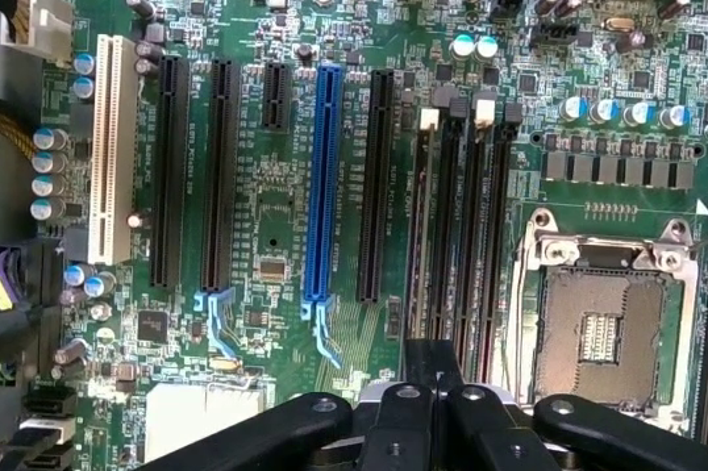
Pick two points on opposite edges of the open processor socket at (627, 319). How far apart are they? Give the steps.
Actual size ≈ 6.6 cm
Edge pixels: (537, 313), (694, 325)
Size in the image = √((694 - 537)² + (325 - 313)²) = 157 px
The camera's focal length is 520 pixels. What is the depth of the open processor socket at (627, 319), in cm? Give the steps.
Depth = focal length × actual size / size in the image = 520 × 6.6 / 157 = 21.9 cm
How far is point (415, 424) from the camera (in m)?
0.10
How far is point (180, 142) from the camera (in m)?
0.20
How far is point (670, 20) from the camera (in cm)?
20.7
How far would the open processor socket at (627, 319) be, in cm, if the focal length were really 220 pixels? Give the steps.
Depth = focal length × actual size / size in the image = 220 × 6.6 / 157 = 9.2 cm
